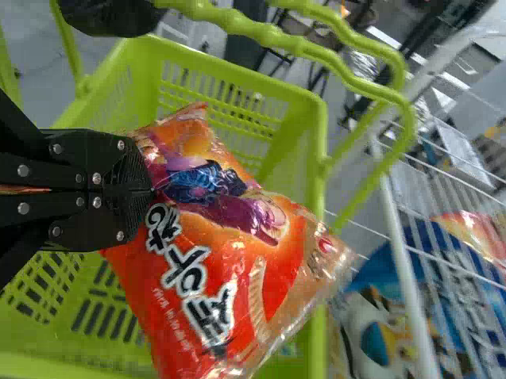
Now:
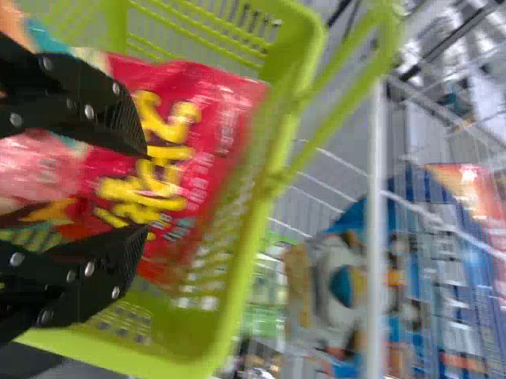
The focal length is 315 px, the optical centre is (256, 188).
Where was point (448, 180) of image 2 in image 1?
[453, 228]
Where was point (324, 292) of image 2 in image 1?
[356, 352]
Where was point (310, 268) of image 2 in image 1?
[337, 328]
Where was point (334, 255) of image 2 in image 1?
[360, 312]
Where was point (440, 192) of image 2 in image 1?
[449, 240]
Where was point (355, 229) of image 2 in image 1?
[376, 284]
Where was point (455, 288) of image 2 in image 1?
[488, 333]
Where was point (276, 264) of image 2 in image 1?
hidden
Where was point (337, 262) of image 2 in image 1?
[364, 318]
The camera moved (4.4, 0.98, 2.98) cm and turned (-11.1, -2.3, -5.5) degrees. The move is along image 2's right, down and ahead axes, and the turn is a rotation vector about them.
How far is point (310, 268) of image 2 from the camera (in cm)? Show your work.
Same point in image 1: (337, 328)
Lens distortion: small
Corrected for the turn = (337, 328) rotated by (11.1, 2.3, 5.5) degrees = (335, 268)
Disparity in x = 335 - 310 = 25 px
Pixels from centre = 335 - 256 = 79 px
Depth = (focal length * move right - pixels from centre * move ahead) / disparity = (315 * 4.4 - 79 * 2.98) / 25 = (1386 - 235.42) / 25 = 1150.58 / 25 = 46.0 cm
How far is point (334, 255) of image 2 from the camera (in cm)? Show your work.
Same point in image 1: (360, 312)
Lens distortion: small
Corrected for the turn = (360, 312) rotated by (11.1, 2.3, 5.5) degrees = (359, 256)
Disparity in x = 359 - 334 = 25 px
Pixels from centre = 359 - 256 = 103 px
Depth = (focal length * move right - pixels from centre * move ahead) / disparity = (315 * 4.4 - 103 * 2.98) / 25 = (1386 - 306.94) / 25 = 1079.06 / 25 = 43.2 cm
